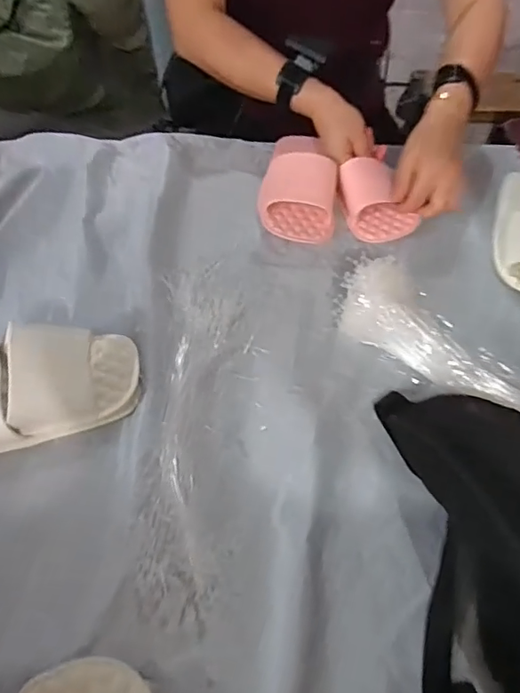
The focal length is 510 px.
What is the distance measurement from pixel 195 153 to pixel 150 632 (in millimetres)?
608

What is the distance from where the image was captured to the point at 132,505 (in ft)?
1.49

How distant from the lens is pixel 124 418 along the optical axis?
0.51 metres

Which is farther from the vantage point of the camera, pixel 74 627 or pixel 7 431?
pixel 7 431

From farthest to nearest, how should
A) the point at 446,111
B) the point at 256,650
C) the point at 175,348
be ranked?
the point at 446,111
the point at 175,348
the point at 256,650

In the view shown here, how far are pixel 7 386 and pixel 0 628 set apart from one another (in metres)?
0.20

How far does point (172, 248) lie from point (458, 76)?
0.42 metres

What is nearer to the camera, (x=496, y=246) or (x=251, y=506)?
(x=251, y=506)

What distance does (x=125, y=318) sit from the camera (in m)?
0.58

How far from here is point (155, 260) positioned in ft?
2.05

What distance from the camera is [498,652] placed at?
395mm

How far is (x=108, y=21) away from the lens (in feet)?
5.36

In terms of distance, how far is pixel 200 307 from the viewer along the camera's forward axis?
585 mm

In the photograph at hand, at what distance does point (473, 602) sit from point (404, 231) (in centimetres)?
44.5

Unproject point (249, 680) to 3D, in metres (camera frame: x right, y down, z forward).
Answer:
(-0.008, 0.268, 0.389)

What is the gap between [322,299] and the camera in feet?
2.01

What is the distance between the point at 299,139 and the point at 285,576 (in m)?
0.61

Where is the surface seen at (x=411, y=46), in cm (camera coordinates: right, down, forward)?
(61.2, -119.5, 211.0)

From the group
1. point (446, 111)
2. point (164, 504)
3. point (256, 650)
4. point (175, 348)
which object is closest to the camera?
point (256, 650)

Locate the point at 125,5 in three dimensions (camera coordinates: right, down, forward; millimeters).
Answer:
(-399, -1014, 1616)

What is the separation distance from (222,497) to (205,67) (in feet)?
1.96

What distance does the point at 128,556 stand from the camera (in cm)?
43.1

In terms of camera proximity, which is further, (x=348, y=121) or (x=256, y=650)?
(x=348, y=121)
